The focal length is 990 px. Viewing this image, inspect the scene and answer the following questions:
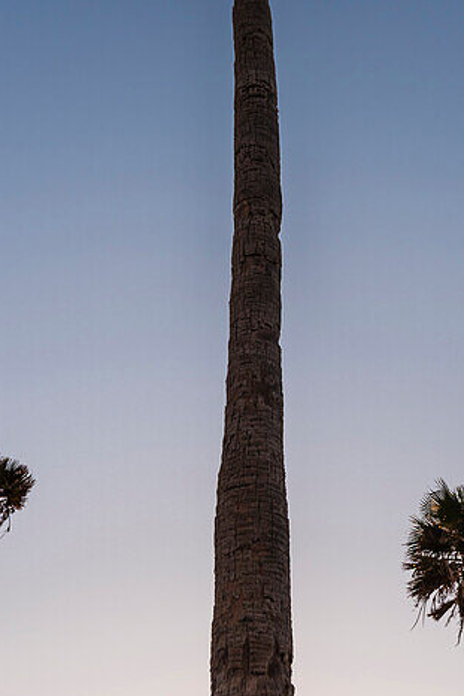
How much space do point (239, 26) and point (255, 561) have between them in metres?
5.19

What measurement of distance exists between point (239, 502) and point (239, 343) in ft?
4.34

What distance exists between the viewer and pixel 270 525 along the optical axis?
6.57 meters

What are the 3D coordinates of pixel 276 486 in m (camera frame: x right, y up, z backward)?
(0.31, -0.94, -6.76)

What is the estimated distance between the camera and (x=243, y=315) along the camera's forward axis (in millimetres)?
7565

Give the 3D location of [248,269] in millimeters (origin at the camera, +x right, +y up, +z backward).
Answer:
(134, 621, -7777)

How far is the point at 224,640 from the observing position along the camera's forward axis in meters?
6.19

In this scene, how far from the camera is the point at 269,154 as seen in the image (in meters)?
8.33

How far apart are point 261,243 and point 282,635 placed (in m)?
3.10

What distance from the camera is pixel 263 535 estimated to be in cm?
651

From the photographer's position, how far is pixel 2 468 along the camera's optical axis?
25251 mm

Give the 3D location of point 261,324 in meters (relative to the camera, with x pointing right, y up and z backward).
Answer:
(0.23, 0.18, -7.48)

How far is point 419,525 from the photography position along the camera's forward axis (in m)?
23.3

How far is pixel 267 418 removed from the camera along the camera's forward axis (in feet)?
23.2

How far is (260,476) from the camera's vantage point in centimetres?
676
